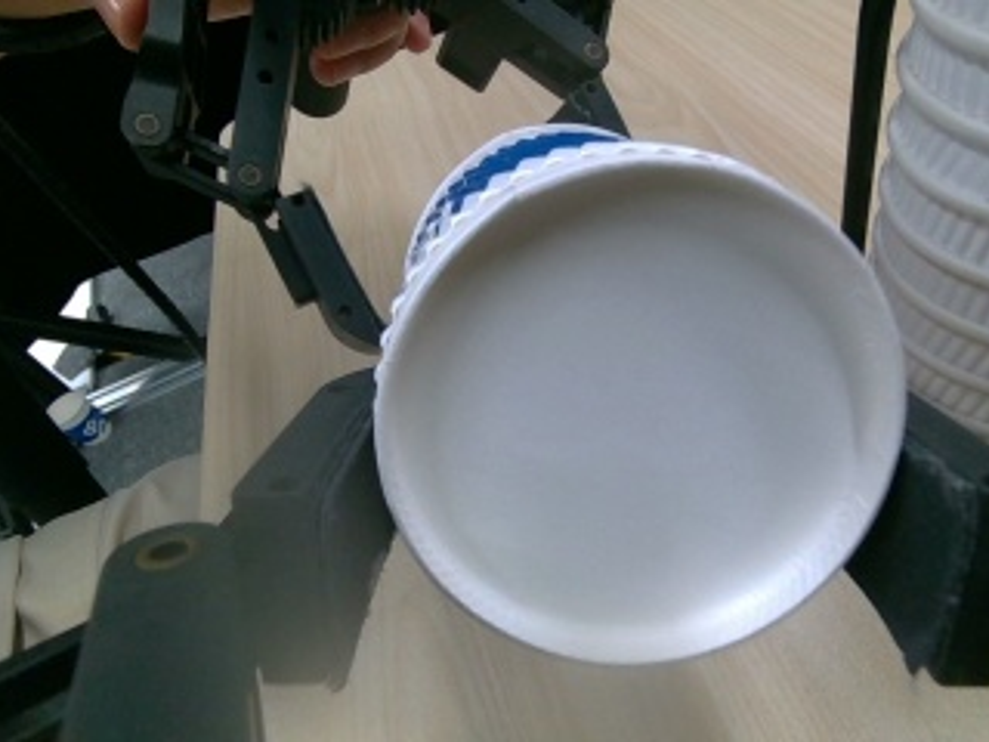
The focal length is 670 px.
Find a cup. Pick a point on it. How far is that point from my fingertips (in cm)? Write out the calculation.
Where the fingertips would meet: pixel (595, 408), depth: about 11.2 cm
Cup: pixel (641, 388), depth: about 7.2 cm
Forward = object depth - fingertip depth = 7.2 - 11.2 = -4.0 cm
Right of the fingertips: about 0.2 cm
Down from the fingertips: about -0.5 cm
Distance = sqrt(forward^2 + right^2 + down^2) = sqrt((-4.0)^2 + 0.2^2 + (-0.5)^2) = 4.0 cm
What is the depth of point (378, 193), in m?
0.38
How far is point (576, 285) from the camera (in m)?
0.07
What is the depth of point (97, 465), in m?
1.18
